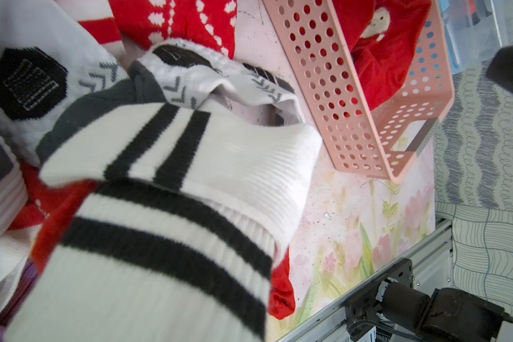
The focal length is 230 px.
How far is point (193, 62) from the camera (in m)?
0.170
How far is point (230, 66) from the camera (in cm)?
19.7
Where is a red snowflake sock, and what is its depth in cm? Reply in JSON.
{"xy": [199, 18], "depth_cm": 22.1}
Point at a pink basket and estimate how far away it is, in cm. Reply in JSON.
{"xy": [361, 134], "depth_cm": 28.0}
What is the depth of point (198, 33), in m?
0.224
